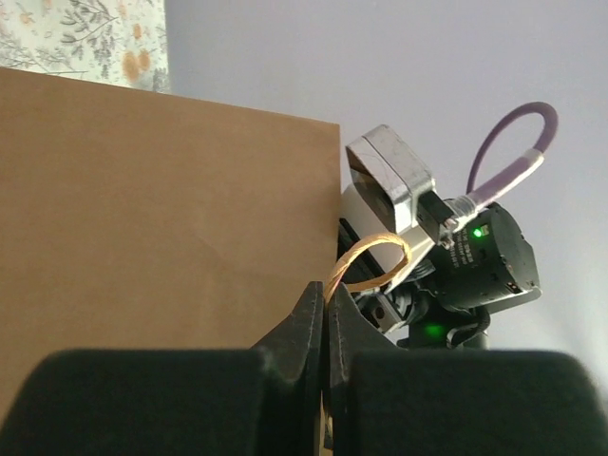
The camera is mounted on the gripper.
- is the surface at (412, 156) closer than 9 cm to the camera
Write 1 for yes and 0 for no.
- 0
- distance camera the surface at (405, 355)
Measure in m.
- 0.034 m
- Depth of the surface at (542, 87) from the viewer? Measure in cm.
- 68.3 cm
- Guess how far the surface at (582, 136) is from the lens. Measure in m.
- 0.697 m
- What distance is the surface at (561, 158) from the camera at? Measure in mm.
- 714 mm
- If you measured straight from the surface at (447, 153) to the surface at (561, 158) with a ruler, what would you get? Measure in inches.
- 8.2 in
